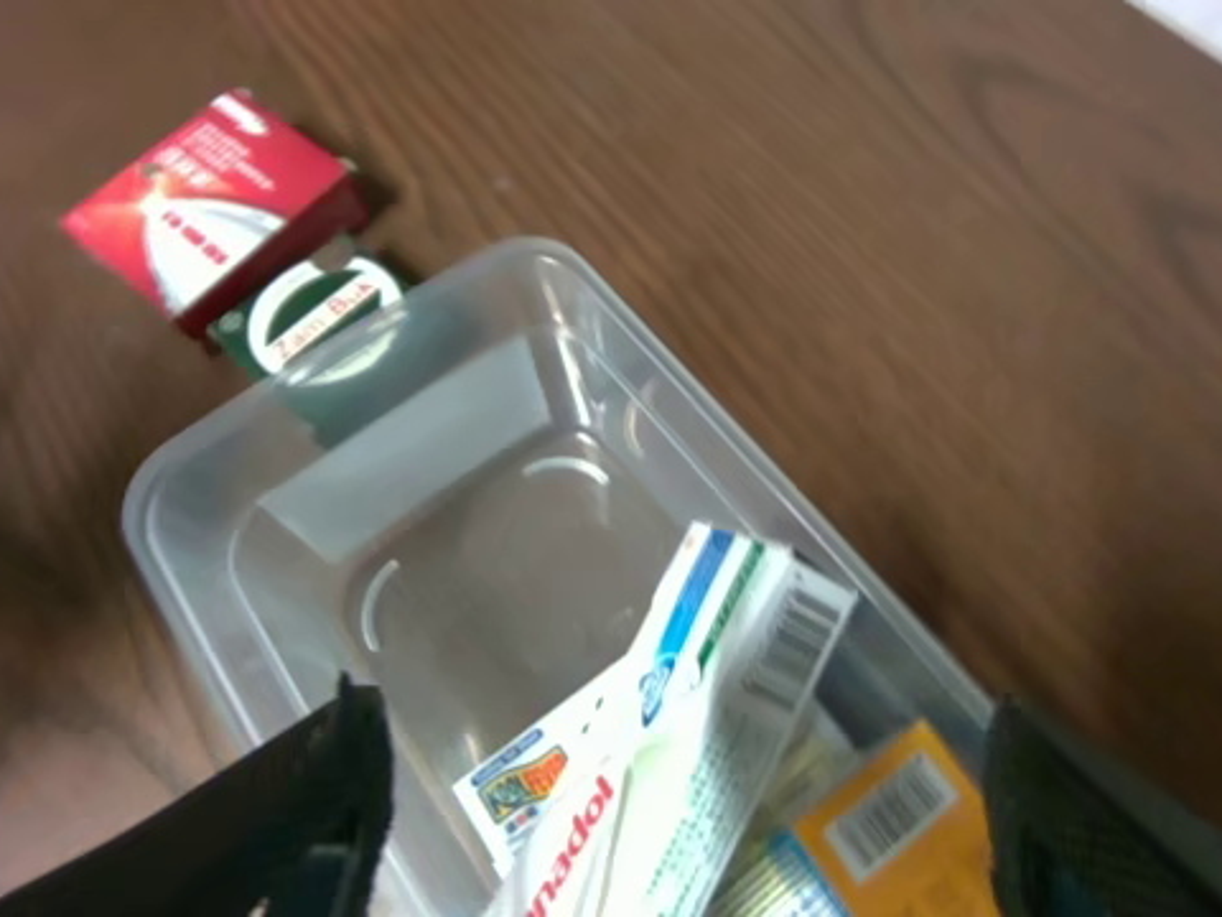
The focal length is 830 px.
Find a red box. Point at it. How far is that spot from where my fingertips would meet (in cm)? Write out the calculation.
Where the fingertips would meet: at (685, 758), depth ~ 9.5 cm
Red box: at (232, 199), depth ~ 31.3 cm
Forward = object depth - fingertip depth = 31.3 - 9.5 = 21.8 cm
Right of the fingertips ~ -17.3 cm
Down from the fingertips ~ -13.2 cm
Distance = sqrt(forward**2 + right**2 + down**2) = sqrt(21.8**2 + (-17.3)**2 + (-13.2)**2) = 30.8 cm
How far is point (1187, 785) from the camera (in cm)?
26.3
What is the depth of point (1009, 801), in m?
0.09
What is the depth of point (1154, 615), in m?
0.28
